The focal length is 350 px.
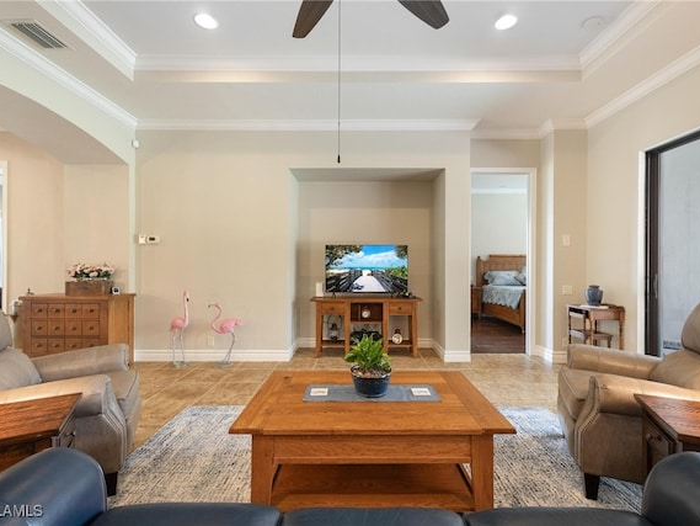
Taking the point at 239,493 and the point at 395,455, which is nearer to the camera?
the point at 395,455

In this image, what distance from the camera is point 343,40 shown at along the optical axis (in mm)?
2912

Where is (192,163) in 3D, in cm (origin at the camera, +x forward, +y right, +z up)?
(424, -189, 120)

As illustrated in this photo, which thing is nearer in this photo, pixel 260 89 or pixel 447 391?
pixel 447 391

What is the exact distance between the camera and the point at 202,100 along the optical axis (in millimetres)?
3621

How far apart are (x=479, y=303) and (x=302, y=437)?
22.3ft

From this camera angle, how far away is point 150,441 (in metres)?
2.31

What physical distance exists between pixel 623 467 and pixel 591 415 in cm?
27

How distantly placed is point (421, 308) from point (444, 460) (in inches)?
139

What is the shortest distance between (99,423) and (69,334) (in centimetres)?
250

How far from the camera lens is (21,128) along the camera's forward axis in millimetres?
3400

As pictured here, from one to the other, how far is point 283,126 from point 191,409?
3138mm

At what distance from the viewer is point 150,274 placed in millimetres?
4256

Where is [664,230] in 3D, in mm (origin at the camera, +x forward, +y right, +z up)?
(3358, 3014, 307)

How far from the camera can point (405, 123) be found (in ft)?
13.6

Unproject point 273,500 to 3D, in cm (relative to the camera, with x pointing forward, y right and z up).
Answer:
(148, -32, -100)

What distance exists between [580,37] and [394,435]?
337 cm

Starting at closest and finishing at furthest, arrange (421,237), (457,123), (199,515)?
(199,515) < (457,123) < (421,237)

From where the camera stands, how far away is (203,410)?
2819mm

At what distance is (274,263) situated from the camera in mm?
4251

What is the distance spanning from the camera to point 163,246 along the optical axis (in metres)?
4.26

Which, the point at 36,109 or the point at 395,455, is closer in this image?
the point at 395,455

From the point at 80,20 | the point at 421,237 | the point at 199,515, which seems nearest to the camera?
the point at 199,515
